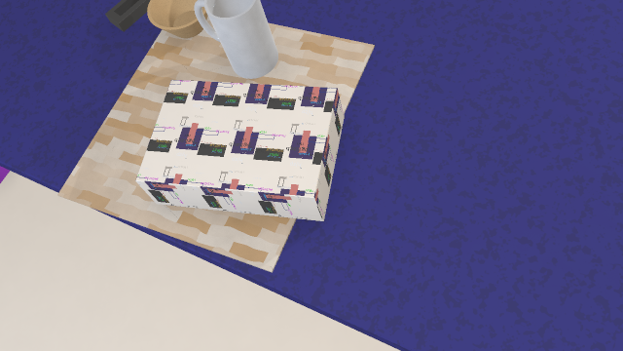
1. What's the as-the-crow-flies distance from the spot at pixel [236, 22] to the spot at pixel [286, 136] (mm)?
154 mm
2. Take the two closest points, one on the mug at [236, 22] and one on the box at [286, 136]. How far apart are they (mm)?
51 mm
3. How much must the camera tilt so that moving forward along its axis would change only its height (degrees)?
30 deg
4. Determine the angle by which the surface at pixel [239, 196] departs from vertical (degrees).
0 deg
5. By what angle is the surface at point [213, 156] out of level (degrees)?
0 deg
